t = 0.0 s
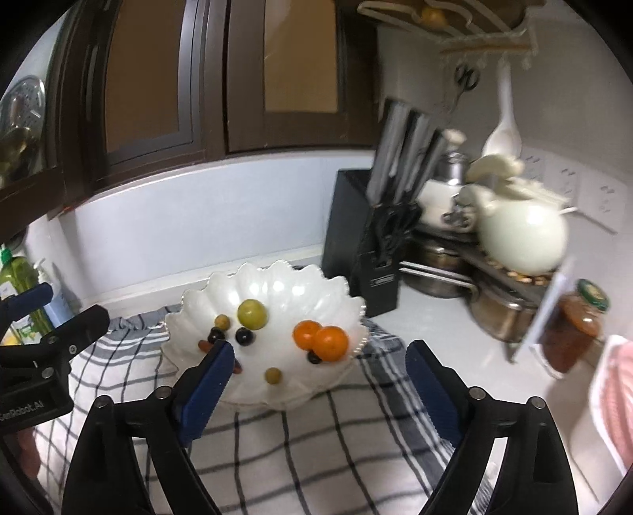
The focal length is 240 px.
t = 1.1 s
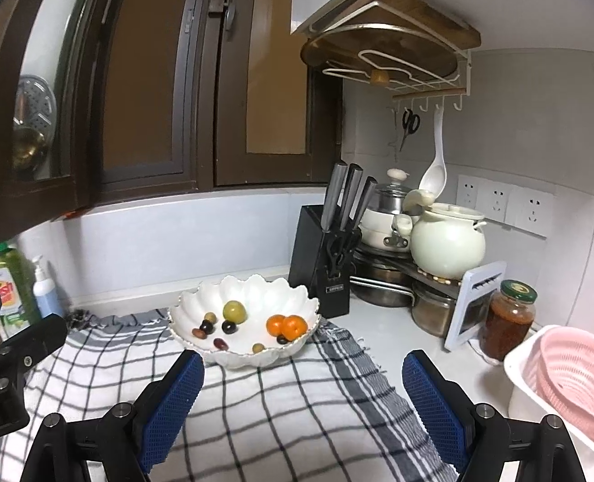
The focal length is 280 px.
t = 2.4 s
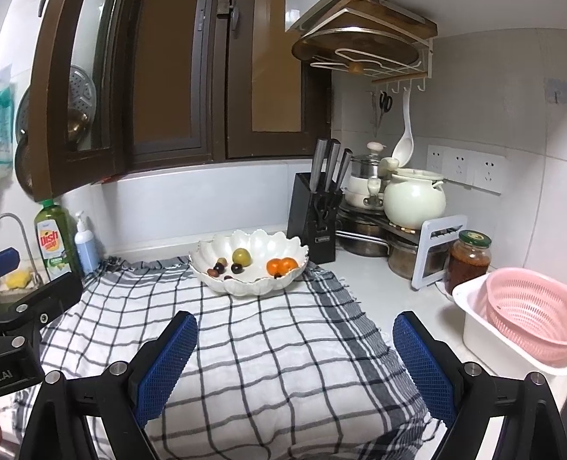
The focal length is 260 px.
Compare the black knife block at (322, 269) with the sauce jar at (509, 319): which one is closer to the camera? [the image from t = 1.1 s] the sauce jar
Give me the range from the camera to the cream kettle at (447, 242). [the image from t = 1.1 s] about 446 mm
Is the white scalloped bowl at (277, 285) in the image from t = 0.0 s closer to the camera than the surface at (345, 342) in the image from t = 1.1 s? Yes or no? yes
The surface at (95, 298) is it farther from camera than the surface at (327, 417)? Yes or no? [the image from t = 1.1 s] yes
